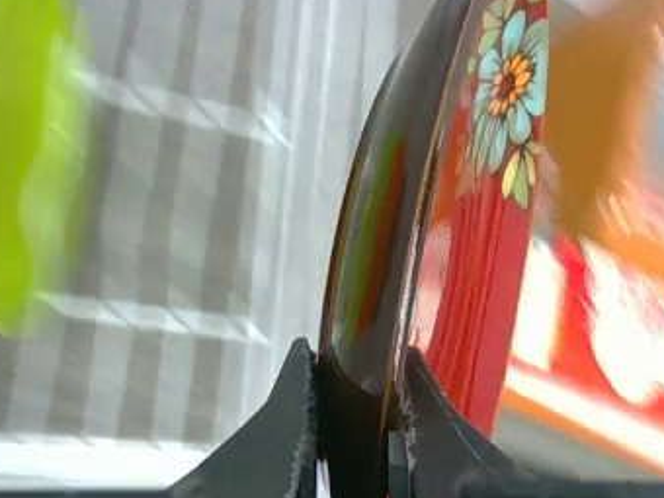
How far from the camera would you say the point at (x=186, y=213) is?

Estimated at 0.408 m.

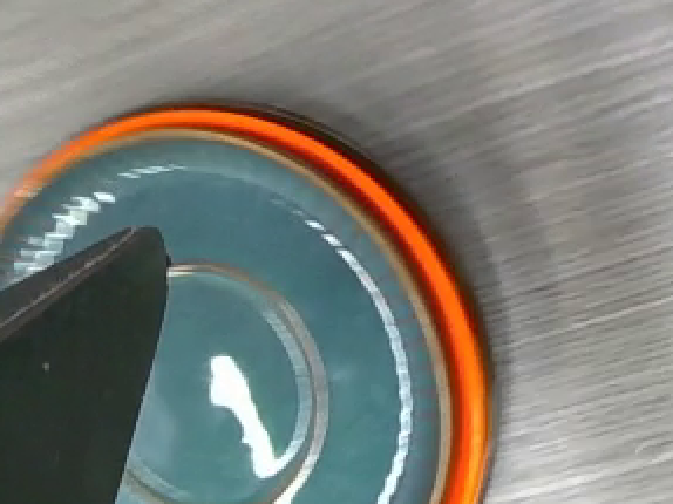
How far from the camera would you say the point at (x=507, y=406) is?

Estimated at 0.250 m.

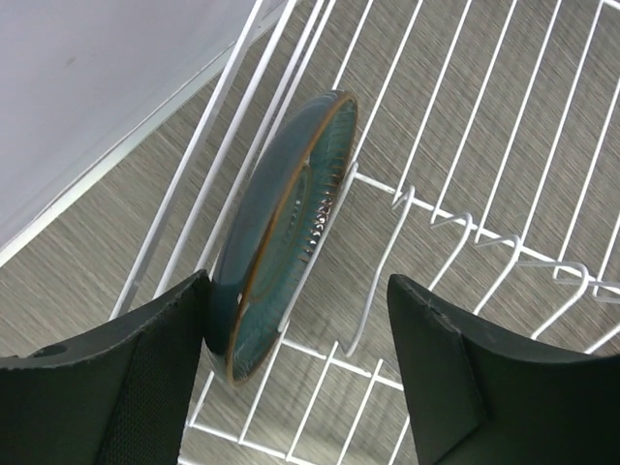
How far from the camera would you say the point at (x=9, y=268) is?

Estimated at 0.223 m.

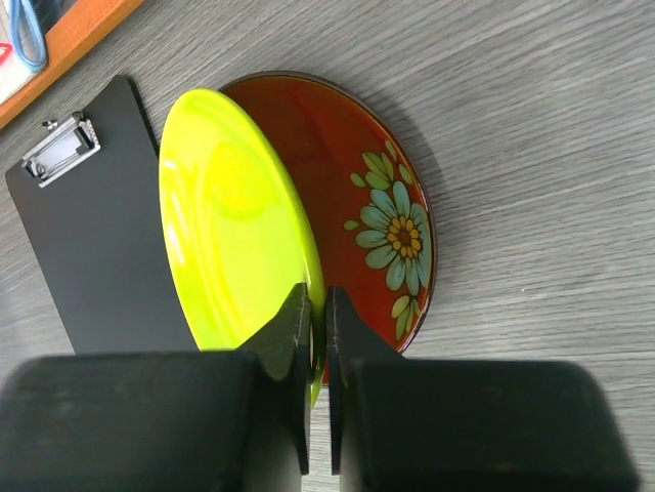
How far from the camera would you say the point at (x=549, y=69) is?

Estimated at 0.141 m.

